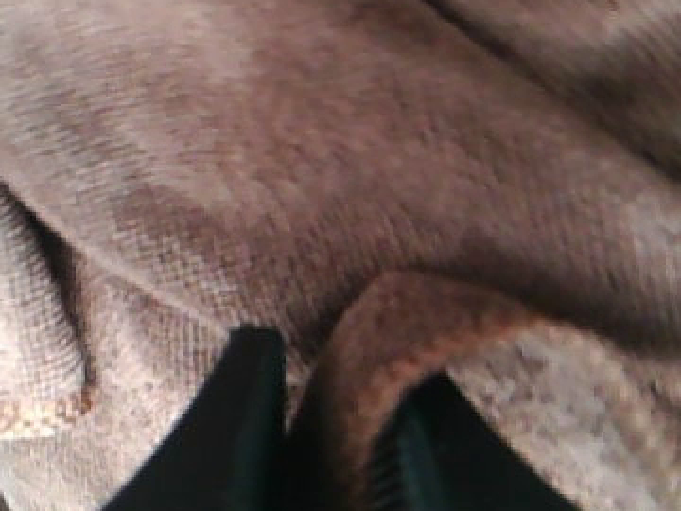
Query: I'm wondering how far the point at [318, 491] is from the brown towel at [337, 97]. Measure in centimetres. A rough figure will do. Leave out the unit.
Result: 5
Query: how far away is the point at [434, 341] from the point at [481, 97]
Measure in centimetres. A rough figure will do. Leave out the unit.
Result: 3
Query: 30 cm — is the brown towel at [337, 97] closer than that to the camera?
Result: Yep
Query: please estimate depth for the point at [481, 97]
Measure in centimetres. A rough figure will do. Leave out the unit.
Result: 11
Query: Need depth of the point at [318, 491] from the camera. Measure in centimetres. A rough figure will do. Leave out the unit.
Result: 9
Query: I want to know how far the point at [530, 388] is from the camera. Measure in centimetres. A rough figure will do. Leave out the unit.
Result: 11
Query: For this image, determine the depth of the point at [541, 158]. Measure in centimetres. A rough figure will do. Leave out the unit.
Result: 11
